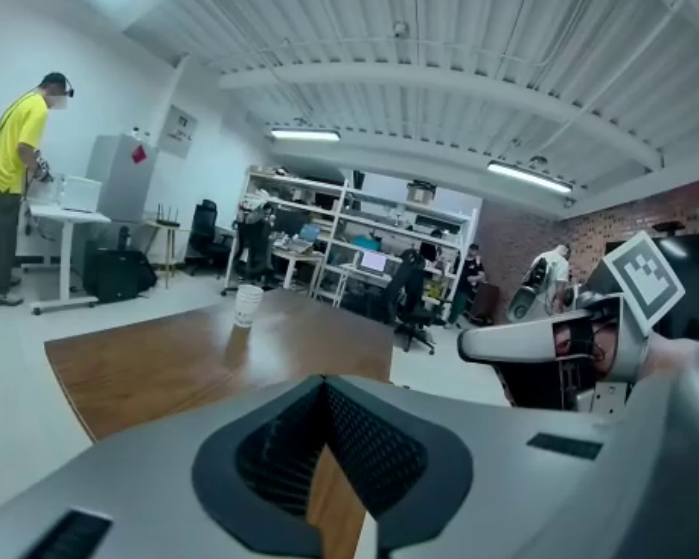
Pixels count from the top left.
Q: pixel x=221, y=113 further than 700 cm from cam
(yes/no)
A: no
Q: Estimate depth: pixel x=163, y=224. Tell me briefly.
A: The distance between the lens and pixel x=163, y=224 is 207 cm.
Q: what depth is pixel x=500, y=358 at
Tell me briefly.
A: The depth of pixel x=500, y=358 is 17 cm.
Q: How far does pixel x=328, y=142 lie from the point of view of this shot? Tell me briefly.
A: Relative to the camera, pixel x=328, y=142 sits at a depth of 398 cm.
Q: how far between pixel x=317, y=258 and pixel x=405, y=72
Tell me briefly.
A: In the real scene, pixel x=317, y=258 and pixel x=405, y=72 are separated by 257 cm, point to point.
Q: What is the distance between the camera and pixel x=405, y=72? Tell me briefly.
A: The camera is separated from pixel x=405, y=72 by 176 cm.
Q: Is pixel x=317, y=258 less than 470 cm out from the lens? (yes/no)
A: yes
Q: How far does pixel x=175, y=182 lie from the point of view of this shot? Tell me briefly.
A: From the lens, pixel x=175, y=182 is about 238 cm away.
